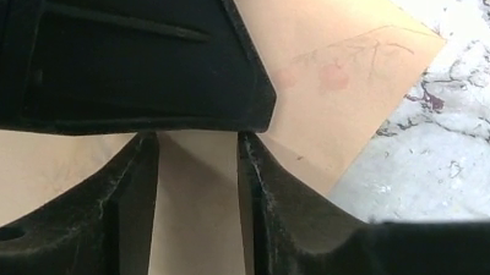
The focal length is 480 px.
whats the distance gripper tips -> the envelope 5.2 cm
